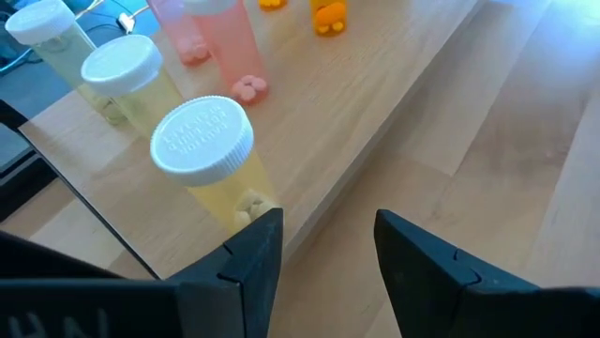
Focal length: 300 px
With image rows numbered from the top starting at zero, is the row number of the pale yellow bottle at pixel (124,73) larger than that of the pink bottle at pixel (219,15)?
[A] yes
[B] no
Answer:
A
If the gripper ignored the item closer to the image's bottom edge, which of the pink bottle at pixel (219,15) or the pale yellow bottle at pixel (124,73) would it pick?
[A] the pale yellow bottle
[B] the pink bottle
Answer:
B
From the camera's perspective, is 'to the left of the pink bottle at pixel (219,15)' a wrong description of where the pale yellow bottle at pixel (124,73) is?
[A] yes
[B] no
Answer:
B
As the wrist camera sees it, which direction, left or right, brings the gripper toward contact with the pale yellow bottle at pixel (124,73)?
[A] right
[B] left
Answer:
B
